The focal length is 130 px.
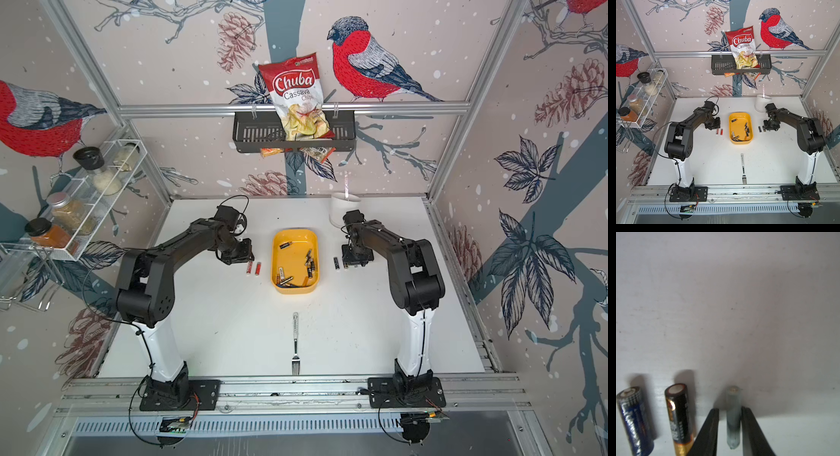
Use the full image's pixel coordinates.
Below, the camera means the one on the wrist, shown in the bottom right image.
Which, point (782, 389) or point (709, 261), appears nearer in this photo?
point (709, 261)

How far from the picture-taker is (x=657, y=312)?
75mm

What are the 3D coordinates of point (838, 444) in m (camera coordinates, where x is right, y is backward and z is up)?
(0.092, -0.104, -0.078)

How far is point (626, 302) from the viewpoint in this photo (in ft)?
0.239

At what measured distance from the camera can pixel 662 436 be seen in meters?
0.098

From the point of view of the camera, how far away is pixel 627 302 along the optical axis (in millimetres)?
73

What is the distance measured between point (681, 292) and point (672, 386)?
0.183 ft

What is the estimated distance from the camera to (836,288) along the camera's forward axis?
75 millimetres

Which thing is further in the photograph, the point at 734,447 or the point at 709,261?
the point at 734,447

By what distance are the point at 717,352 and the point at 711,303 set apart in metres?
0.029

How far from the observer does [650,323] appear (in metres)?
0.076

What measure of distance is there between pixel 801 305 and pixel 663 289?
83 mm

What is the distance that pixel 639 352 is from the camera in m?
0.081

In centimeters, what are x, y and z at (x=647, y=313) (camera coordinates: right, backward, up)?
(-4.8, -7.5, 1.7)

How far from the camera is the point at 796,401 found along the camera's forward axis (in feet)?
0.306

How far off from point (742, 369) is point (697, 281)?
5.9cm
